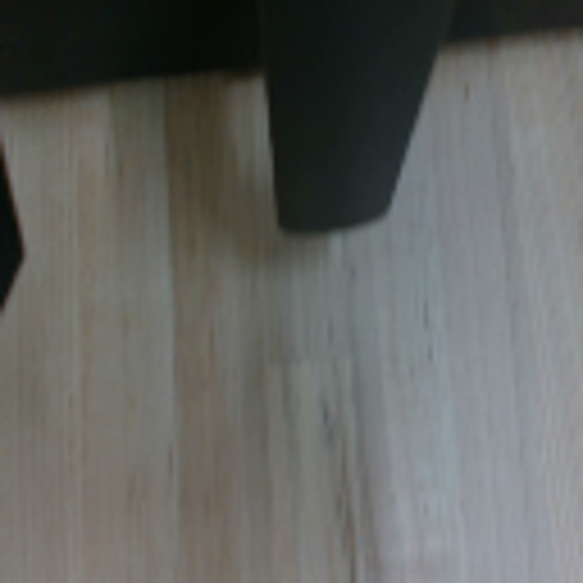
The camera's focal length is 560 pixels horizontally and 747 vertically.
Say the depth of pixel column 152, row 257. 8.5in
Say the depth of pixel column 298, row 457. 8.0in
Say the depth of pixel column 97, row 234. 8.5in
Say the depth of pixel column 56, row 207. 8.6in
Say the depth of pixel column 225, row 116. 8.7in
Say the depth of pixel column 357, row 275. 8.3in
